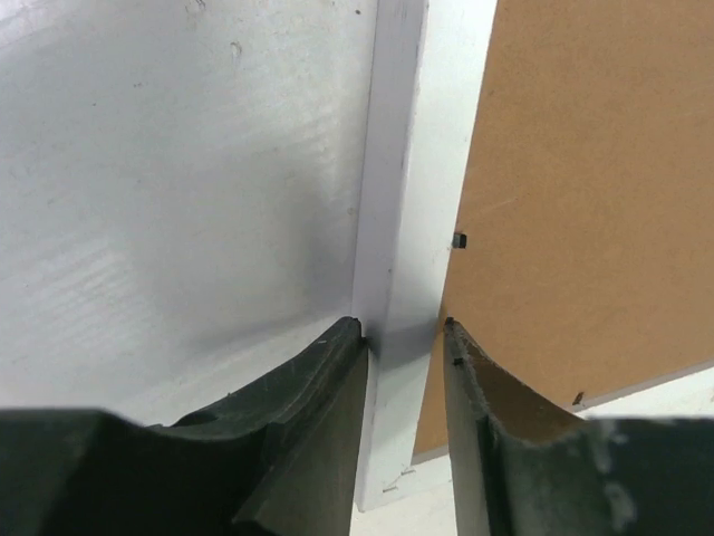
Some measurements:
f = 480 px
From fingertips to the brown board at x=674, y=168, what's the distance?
The fingertips are 115mm from the brown board at x=674, y=168.
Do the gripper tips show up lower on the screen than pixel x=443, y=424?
No.
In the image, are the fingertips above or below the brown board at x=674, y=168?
In the image, the fingertips are below the brown board at x=674, y=168.
